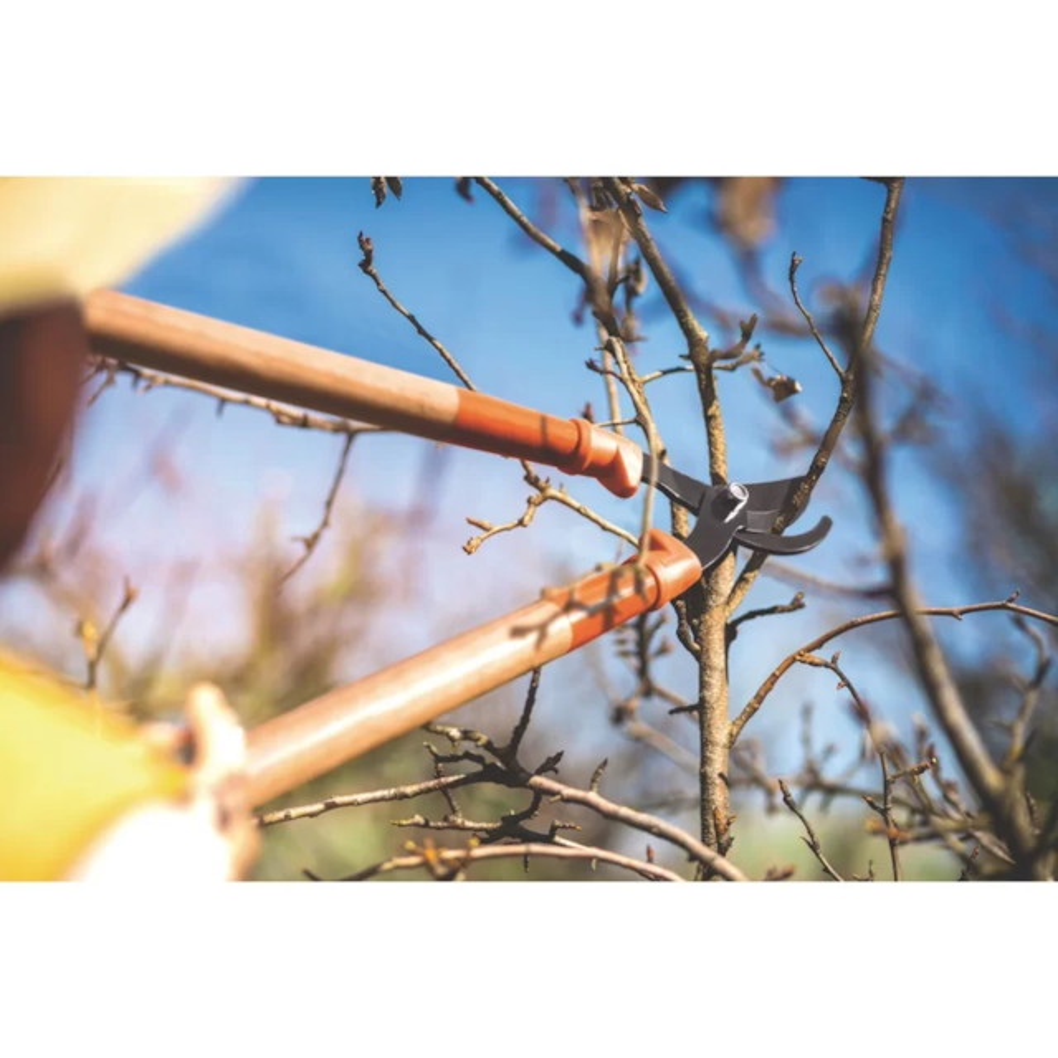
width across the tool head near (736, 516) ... 7.4 centimetres
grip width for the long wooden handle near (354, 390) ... 3.9 centimetres
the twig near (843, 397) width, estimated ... 1.2 centimetres
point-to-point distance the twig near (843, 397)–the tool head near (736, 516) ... 13.4 centimetres
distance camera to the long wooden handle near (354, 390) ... 71.6 centimetres
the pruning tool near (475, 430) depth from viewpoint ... 75.7 centimetres
